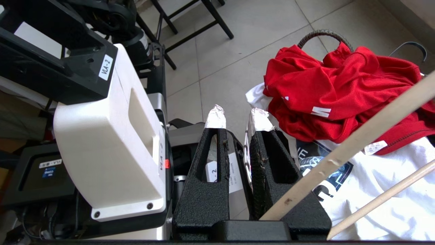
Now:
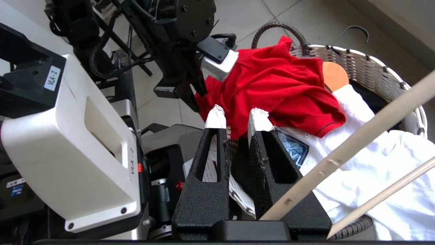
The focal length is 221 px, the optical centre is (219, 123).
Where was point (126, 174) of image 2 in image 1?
[156, 169]
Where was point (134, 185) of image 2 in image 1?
[162, 181]
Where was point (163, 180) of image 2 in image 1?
[182, 177]
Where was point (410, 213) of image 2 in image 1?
out of view
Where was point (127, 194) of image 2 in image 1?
[156, 190]
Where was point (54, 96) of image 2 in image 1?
[107, 86]
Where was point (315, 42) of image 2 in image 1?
hidden
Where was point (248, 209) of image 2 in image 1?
hidden
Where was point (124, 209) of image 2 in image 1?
[150, 204]
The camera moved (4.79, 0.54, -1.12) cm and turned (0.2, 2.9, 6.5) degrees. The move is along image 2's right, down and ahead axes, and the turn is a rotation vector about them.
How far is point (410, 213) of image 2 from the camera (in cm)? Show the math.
Match in image 1: out of view, so can't triangulate
Depth: about 25.8 cm
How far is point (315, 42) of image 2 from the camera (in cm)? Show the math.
Match in image 1: hidden, so can't triangulate
Depth: about 86.7 cm
